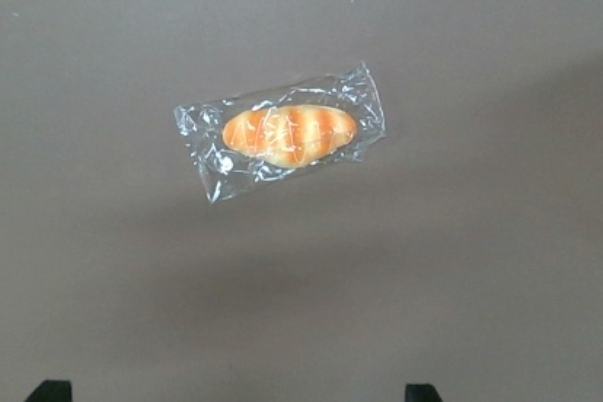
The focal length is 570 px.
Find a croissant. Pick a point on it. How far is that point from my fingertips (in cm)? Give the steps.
Where the fingertips would meet: pixel (234, 363), depth: about 16.3 cm
Croissant: pixel (290, 137), depth: about 54.8 cm
Ahead = object depth - fingertip depth = 54.8 - 16.3 = 38.5 cm
Right of the fingertips: about 2.6 cm
Down from the fingertips: about -9.6 cm
Distance = sqrt(ahead^2 + right^2 + down^2) = sqrt(38.5^2 + 2.6^2 + (-9.6)^2) = 39.8 cm
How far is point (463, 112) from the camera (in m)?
0.577
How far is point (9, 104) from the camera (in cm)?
55.9
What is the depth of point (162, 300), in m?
0.607
